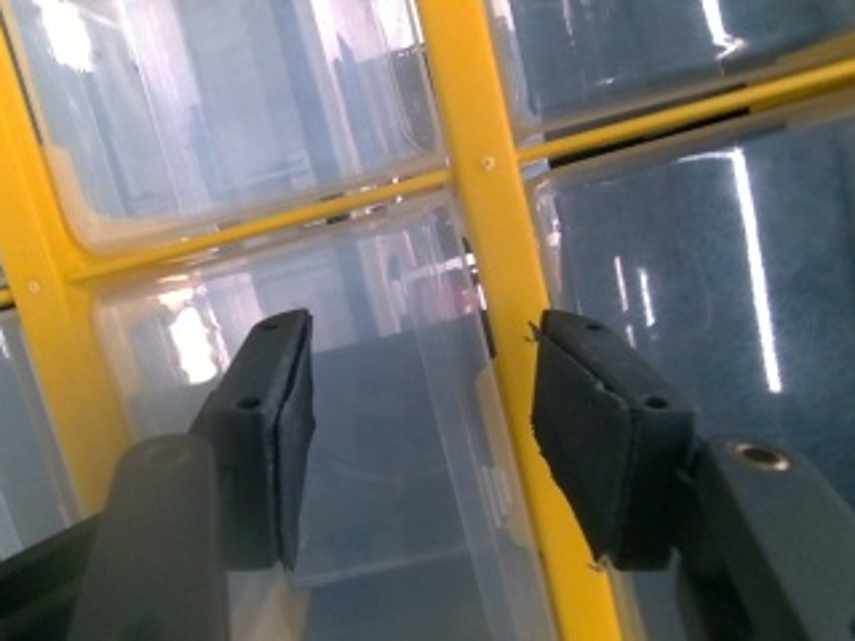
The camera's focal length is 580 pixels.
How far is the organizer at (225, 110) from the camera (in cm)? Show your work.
Actual size ≈ 8.0 cm
Opposite edges: (41, 129), (421, 56)
Size in pixels = √((421 − 41)² + (129 − 56)²) = 387 px
Distance = focal length × actual size / size in pixels = 580 × 8.0 / 387 = 12.0 cm
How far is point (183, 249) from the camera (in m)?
0.119
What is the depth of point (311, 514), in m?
0.131
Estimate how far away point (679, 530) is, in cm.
7.0
